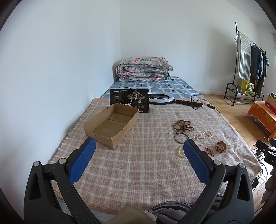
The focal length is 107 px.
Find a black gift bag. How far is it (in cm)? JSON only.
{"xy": [129, 100], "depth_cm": 62.9}
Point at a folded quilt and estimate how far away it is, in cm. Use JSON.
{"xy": [144, 68], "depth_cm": 132.3}
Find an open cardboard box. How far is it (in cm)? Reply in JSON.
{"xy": [112, 125], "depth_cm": 53.0}
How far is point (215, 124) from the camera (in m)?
0.508
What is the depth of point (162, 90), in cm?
108.0
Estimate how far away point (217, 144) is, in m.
0.355
